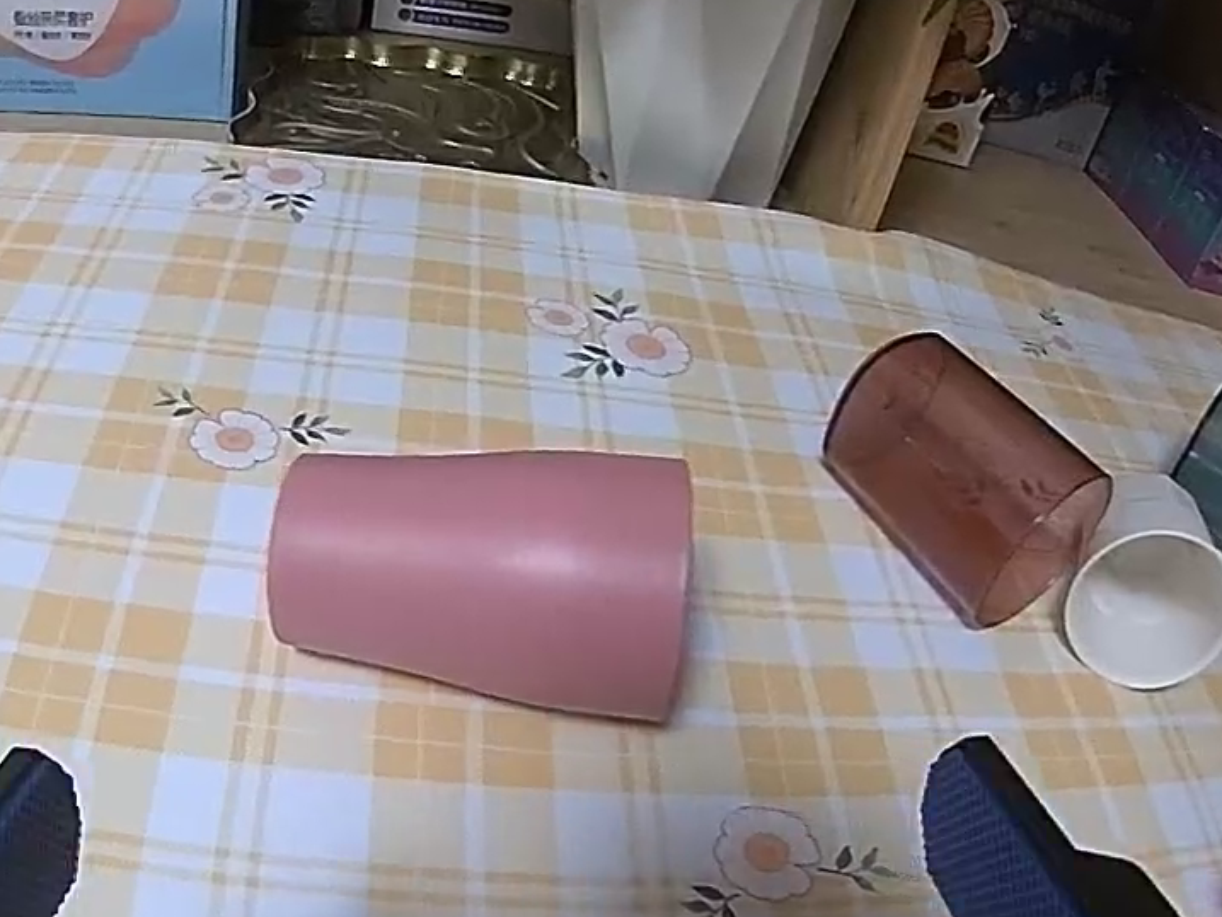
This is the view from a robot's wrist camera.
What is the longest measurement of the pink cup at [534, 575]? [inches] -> 4.1
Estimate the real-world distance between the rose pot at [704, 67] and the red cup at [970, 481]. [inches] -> 10.9
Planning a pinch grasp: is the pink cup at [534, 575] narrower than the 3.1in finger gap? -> yes
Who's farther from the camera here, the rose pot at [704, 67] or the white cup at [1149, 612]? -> rose pot
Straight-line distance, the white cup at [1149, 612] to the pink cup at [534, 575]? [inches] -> 9.5
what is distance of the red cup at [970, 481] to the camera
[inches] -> 12.7
